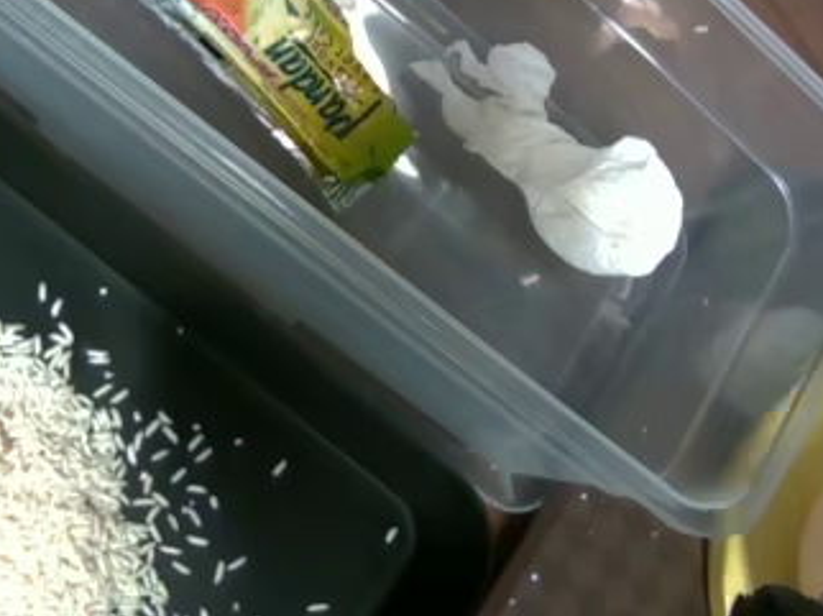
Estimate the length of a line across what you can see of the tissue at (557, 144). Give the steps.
Physical span: about 9.2 cm
Opposite edges: (486, 58), (657, 265)
Span in pixels = sqrt((657 - 486)^2 + (265 - 58)^2) = 268 px
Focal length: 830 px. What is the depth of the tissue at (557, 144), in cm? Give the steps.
Depth = focal length * physical span / span in pixels = 830 * 9.2 / 268 = 28.5 cm
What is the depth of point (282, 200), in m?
0.184
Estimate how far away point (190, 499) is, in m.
0.271
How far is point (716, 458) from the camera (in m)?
0.226
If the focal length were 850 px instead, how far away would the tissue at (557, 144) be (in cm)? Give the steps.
Depth = focal length * physical span / span in pixels = 850 * 9.2 / 268 = 29.2 cm
